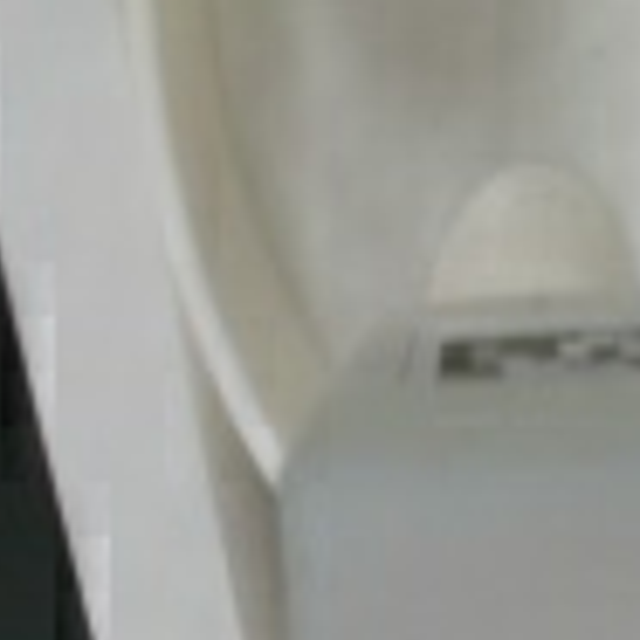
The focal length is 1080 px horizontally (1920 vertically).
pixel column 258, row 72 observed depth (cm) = 16.2
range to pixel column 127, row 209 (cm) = 14.2
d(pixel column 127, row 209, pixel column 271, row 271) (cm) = 2.8
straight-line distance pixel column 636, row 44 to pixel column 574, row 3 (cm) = 0.9
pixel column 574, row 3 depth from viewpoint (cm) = 15.1
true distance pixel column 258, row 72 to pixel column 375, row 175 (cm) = 1.9
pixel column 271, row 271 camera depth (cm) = 16.5
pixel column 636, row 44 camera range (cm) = 15.1
